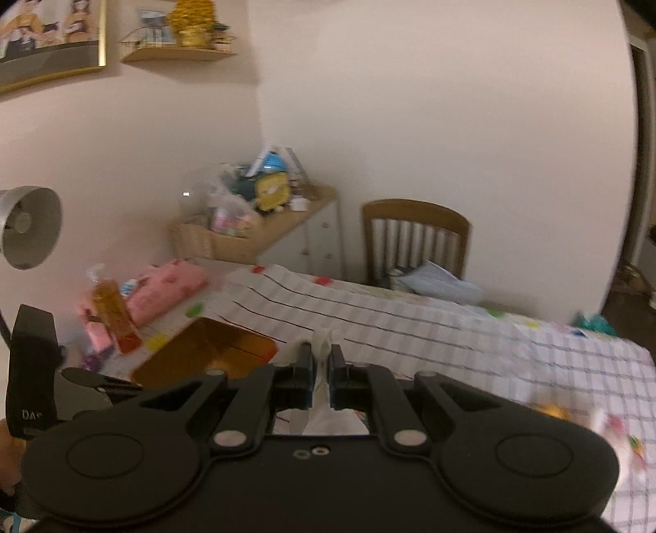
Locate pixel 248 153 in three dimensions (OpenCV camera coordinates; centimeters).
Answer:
(-32.3, -54.9, 122.3)

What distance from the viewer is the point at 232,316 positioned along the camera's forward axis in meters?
0.61

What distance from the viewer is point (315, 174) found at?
128.7cm

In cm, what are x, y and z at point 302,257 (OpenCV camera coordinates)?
(-7.0, -7.9, 107.3)

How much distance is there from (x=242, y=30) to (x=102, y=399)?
145.7cm

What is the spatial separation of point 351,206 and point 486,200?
575mm

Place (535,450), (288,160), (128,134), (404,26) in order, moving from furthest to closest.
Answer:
(288,160) > (404,26) > (128,134) > (535,450)

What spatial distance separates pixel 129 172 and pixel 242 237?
16.55 inches

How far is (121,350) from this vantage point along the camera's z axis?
514mm

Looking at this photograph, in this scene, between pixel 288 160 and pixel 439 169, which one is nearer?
pixel 439 169

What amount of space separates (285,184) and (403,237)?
517mm

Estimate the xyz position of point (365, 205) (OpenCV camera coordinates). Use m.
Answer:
(0.171, -0.294, 1.176)

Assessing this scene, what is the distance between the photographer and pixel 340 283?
69.2 centimetres

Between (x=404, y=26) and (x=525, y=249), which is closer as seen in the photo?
(x=404, y=26)

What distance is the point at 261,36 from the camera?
1035 mm

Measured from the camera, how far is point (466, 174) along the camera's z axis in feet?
3.34

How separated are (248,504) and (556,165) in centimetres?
126.6

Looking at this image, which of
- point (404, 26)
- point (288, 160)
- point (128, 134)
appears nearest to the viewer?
point (128, 134)

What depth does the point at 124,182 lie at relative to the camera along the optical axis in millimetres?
740

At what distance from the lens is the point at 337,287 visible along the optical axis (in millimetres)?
672

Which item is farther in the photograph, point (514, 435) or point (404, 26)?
point (404, 26)

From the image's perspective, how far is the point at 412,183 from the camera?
1.13 meters

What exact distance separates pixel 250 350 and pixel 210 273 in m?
0.37
